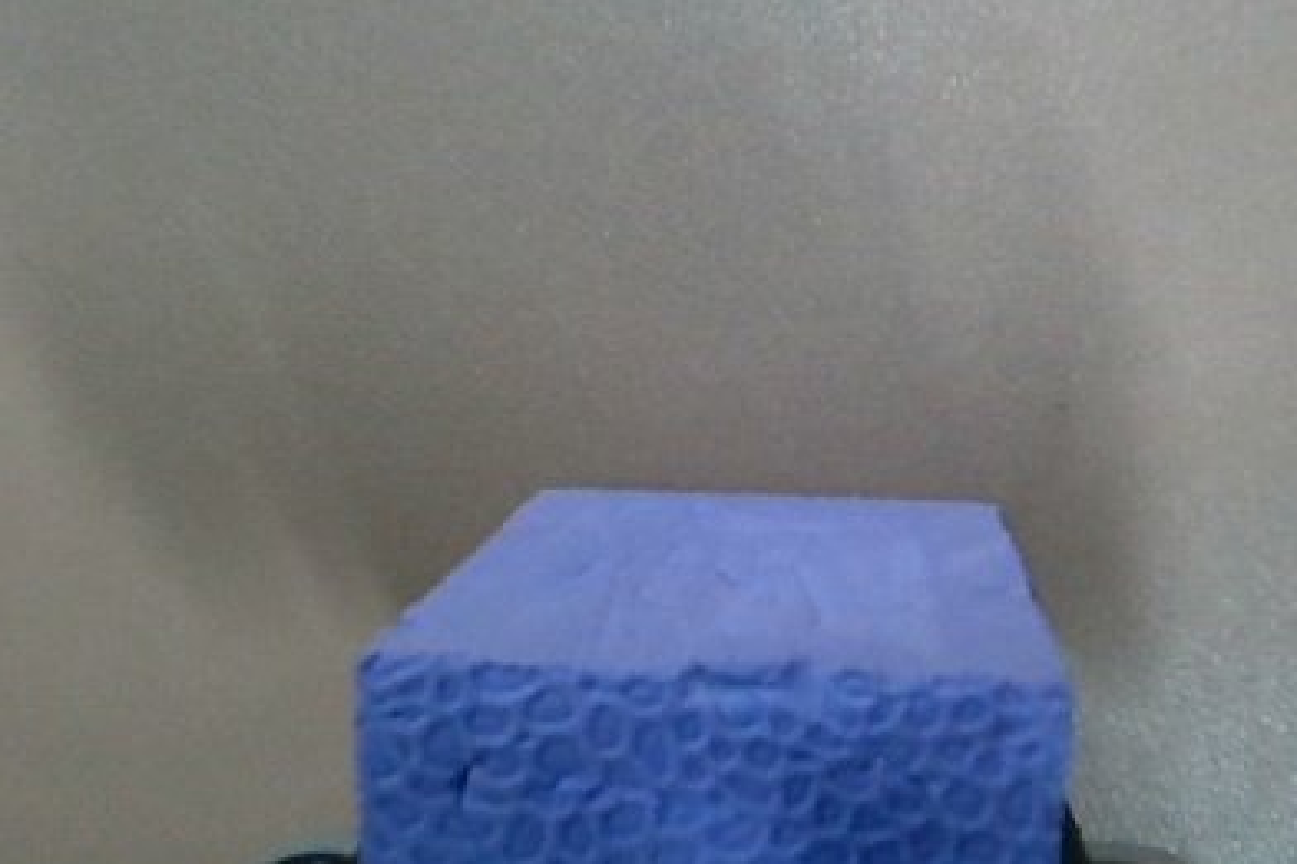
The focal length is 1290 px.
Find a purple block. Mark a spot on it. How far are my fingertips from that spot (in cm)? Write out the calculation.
Where the fingertips would meet: pixel (750, 810), depth ≈ 16.4 cm
Purple block: pixel (713, 759), depth ≈ 10.5 cm
Forward = object depth − fingertip depth = 10.5 − 16.4 = -5.9 cm
Right of the fingertips ≈ 0.1 cm
Down from the fingertips ≈ -2.7 cm
Total distance = √(forward² + right² + down²) = √((-5.9)² + 0.1² + (-2.7)²) = 6.5 cm
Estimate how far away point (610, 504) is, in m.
0.16
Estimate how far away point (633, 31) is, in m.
0.16
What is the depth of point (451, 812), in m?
0.11
